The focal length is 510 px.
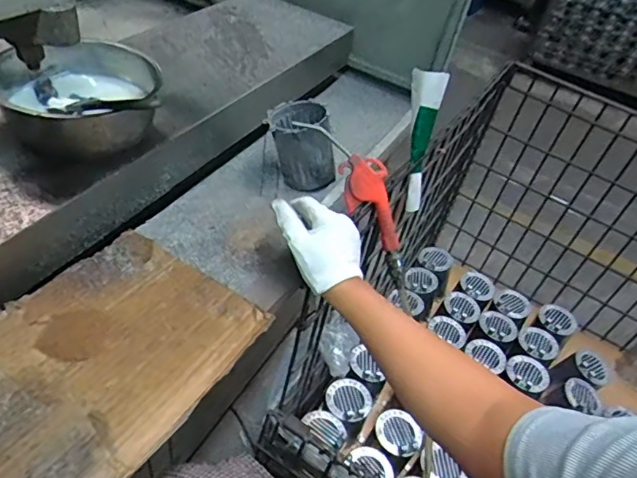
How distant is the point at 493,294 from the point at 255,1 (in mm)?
888

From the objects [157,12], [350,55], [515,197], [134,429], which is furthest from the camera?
[515,197]

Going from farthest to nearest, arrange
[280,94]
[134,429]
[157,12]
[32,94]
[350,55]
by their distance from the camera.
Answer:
[157,12] > [350,55] > [280,94] > [32,94] > [134,429]

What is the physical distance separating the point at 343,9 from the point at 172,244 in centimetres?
77.7

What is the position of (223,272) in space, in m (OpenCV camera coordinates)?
(-0.109, 0.039, 0.585)

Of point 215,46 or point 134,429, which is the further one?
point 215,46

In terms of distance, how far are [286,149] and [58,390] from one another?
462mm

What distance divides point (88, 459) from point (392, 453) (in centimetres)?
63.7

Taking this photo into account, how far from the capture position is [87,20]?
114.8cm

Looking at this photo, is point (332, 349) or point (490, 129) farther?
point (490, 129)

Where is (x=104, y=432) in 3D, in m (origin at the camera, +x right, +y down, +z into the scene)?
(-0.181, 0.164, 0.429)

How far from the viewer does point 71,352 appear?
478 millimetres

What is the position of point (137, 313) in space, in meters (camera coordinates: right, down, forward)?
(-0.186, 0.076, 0.521)

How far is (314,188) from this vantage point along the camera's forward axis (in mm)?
830

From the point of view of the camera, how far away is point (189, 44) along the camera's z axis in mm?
866

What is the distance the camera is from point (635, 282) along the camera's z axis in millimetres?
1288

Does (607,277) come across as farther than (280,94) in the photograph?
Yes

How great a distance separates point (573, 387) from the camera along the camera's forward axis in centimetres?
108.8

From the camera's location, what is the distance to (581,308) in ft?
4.588

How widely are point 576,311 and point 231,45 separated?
3.779 feet

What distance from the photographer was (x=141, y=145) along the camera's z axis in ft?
2.088

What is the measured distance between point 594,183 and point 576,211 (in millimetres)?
119

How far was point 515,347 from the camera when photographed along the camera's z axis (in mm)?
1143
